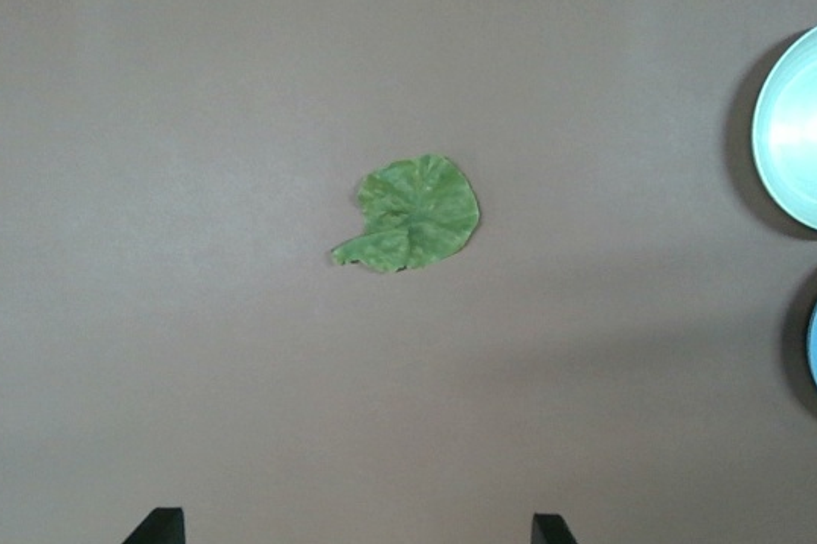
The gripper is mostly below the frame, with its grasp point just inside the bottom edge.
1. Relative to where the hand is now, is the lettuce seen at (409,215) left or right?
right
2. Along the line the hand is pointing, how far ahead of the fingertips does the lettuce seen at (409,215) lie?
0.418 meters
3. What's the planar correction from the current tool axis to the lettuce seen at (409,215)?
right by 0.022 meters; up by 0.127 meters
